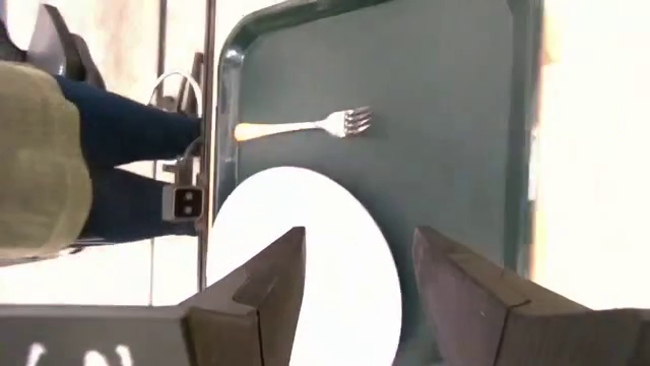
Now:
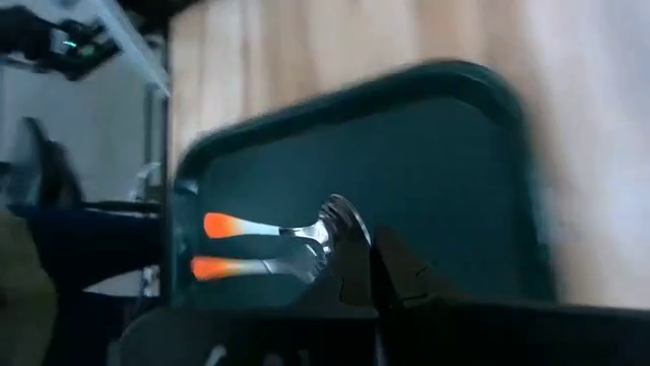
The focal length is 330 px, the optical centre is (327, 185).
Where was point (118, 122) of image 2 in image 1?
[130, 26]
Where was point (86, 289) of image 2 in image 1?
[119, 166]
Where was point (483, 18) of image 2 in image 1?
out of view
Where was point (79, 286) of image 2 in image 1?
[114, 164]
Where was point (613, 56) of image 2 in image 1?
out of view
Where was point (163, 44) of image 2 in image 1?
out of view
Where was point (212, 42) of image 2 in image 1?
out of view
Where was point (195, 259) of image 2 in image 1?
[236, 127]
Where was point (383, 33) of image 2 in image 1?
out of view
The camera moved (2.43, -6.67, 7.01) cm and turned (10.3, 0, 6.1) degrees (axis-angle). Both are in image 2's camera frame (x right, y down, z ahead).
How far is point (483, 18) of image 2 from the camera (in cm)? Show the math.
Match in image 1: out of view, so can't triangulate
Estimated depth ~ 23.0 cm
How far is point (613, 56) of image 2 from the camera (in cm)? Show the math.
Match in image 1: out of view, so can't triangulate
Estimated depth ~ 19.0 cm
